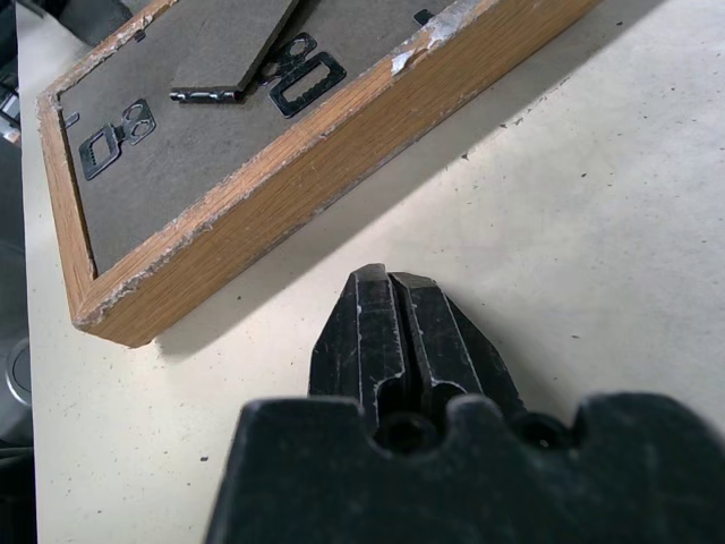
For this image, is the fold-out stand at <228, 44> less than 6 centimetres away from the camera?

no

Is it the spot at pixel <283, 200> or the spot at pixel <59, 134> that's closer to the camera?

the spot at pixel <283, 200>

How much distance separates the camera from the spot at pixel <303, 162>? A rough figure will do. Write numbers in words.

twelve centimetres

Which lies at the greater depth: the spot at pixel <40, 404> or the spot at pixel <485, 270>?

the spot at pixel <40, 404>

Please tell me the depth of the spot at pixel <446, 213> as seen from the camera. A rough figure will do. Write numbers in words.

twelve centimetres

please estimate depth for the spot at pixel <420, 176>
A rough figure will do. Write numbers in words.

thirteen centimetres

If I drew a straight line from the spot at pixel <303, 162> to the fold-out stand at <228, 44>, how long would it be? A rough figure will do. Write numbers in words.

six centimetres

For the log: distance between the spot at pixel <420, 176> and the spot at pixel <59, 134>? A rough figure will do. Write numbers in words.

fifteen centimetres

